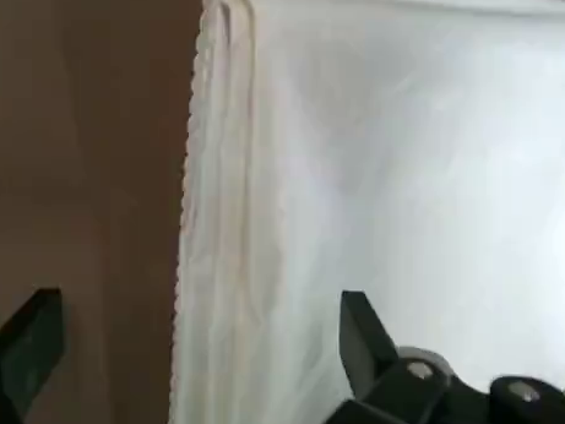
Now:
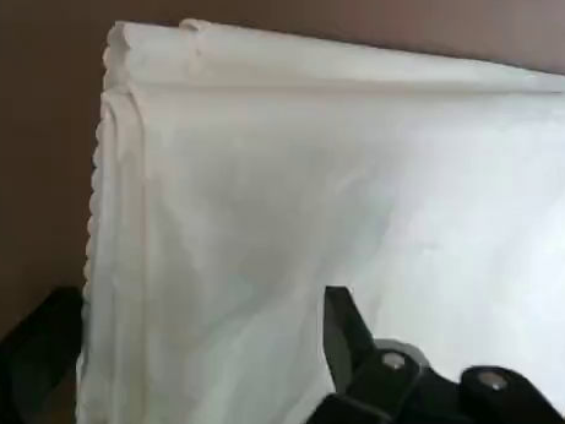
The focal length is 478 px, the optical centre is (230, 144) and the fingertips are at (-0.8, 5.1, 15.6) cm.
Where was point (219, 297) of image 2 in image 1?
[307, 195]
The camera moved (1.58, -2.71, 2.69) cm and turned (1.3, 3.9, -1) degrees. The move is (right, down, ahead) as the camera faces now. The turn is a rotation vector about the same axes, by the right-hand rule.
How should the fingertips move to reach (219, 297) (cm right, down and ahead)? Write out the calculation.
In image 1: (307, 195)
Lens distortion: small
Without the rotation = (307, 195) rotated by (-1.3, -3.9, 1) degrees = (273, 207)
Disparity in y = 207 - 297 = -90 px
Pixels from centre = 207 - 144 = 63 px
Depth = (focal length * move down - pixels from centre * move ahead) / disparity = (478 * (-2.71) - 63 * 2.69) / (-90) = (-1295.38 - 169.47) / (-90) = -1464.85 / (-90) = 16.3 cm
Right of the camera = (x - centre x) * depth / focal length = (219 - 230) * 16.3 / 478 = -0.4 cm
Down from the camera = (y - centre y) * depth / focal length = (297 - 144) * 16.3 / 478 = 5.2 cm
From the fingertips = (right, down, depth) - fingertips = (-0.4, 5.2, 16.3) - (-0.8, 5.1, 15.6) = (0.4, 0.1, 0.7) cm
Is that point where the fingertips would close? maybe
